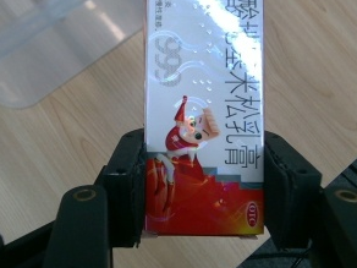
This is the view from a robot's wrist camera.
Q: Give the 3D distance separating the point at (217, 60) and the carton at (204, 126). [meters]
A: 0.023 m
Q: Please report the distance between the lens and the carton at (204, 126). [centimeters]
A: 9.0 cm
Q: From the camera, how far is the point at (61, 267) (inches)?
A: 1.9 in
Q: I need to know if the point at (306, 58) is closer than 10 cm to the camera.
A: no
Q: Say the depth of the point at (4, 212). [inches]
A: 9.1 in
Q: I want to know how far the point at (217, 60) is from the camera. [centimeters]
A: 9.1 cm
